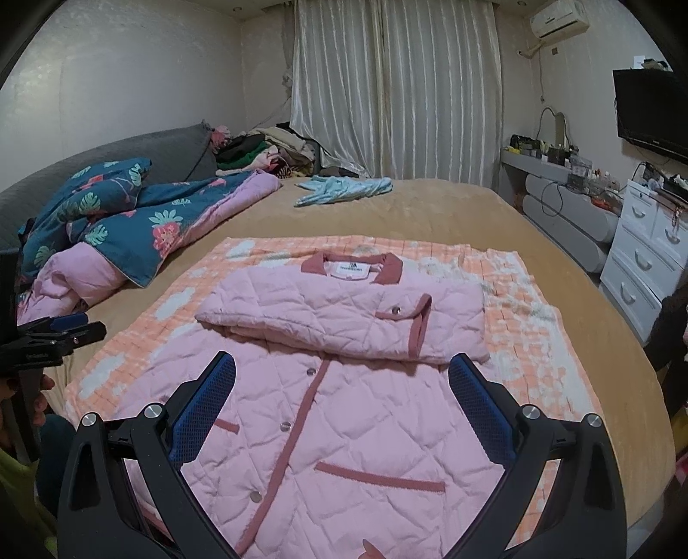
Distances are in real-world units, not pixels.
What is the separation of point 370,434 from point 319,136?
2860 millimetres

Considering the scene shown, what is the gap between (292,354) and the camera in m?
0.400

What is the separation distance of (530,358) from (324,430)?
0.359m

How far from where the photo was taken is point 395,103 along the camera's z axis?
220.7cm

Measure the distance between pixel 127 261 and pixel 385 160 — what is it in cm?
255.4

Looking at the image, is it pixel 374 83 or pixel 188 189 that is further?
pixel 374 83

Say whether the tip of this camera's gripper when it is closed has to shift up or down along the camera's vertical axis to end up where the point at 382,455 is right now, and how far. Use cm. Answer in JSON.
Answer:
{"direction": "down", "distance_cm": 15.7}

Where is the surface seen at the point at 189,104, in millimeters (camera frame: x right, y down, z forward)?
(-1401, -1634, 1719)

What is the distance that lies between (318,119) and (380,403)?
284.5 cm

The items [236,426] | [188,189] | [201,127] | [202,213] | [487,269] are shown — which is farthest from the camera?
[201,127]

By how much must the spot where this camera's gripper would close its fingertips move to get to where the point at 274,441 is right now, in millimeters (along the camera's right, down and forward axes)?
(-80, 151, 135)

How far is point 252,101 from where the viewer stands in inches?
97.44

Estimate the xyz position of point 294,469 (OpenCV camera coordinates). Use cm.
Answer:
(-5.3, 20.8, 23.5)

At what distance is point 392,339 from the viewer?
0.365 metres

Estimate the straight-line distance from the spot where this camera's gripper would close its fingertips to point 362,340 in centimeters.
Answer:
25.3

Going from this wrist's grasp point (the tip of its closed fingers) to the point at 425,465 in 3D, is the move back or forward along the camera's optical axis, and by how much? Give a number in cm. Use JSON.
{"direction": "forward", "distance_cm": 9.9}

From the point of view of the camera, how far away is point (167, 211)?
822mm

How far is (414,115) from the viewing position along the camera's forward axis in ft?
7.327

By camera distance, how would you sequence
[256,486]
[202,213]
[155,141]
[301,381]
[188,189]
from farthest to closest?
[155,141], [188,189], [202,213], [301,381], [256,486]

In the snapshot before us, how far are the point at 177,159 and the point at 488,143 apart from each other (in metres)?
2.912

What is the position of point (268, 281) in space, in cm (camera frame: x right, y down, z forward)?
(-14.6, -0.2, 50.8)

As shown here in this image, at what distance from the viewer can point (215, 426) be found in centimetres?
26.9

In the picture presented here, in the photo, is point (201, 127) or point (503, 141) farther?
point (503, 141)

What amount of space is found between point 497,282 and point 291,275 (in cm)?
47.0

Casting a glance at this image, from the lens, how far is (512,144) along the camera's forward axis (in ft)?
7.031

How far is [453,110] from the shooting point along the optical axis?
6.914ft

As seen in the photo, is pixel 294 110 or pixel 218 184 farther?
pixel 294 110
